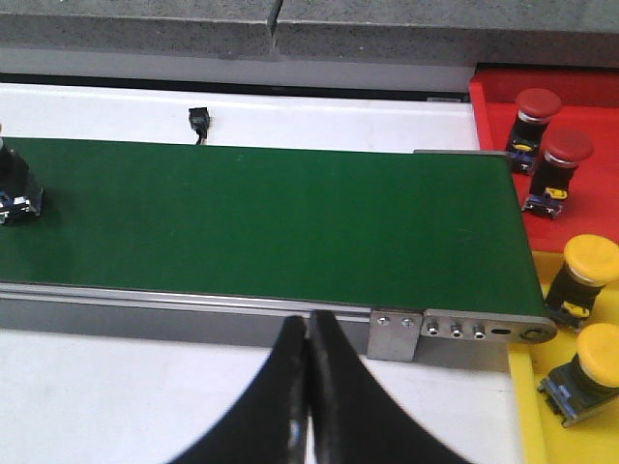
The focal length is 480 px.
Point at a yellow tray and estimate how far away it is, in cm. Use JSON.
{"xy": [592, 440], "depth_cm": 31.0}
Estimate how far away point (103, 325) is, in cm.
36.0
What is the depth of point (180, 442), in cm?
32.5
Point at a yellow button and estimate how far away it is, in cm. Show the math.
Location: (598, 338)
Edges: (597, 323), (597, 383)
Span in the image = 383 - 323 = 60 px
Physical span: about 3.4 cm
Depth = focal length * physical span / span in the image = 480 * 3.4 / 60 = 27.2 cm
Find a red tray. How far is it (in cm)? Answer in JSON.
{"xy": [587, 92], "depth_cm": 51.7}
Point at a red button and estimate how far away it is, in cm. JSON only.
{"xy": [540, 103], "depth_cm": 41.7}
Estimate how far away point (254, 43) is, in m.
0.52
